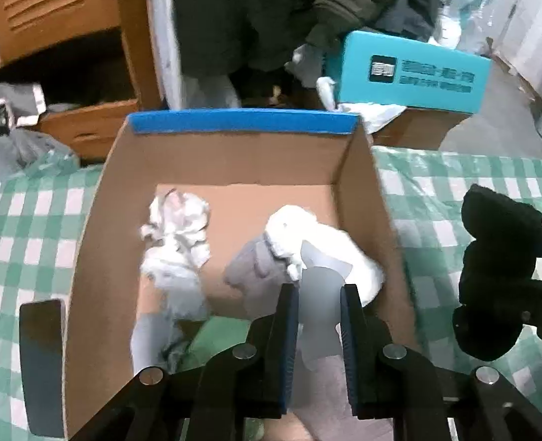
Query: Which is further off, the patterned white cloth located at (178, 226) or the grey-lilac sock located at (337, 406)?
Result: patterned white cloth
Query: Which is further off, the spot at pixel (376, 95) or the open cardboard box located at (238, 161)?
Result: spot at pixel (376, 95)
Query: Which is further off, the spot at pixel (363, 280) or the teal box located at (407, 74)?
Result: teal box located at (407, 74)
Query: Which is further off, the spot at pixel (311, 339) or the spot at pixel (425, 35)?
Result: spot at pixel (425, 35)
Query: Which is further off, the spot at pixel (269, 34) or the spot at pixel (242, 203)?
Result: spot at pixel (269, 34)
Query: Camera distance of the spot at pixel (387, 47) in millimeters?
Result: 441
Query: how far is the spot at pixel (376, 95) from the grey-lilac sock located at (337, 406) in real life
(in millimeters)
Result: 500
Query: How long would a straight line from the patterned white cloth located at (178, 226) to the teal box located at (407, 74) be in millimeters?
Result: 471
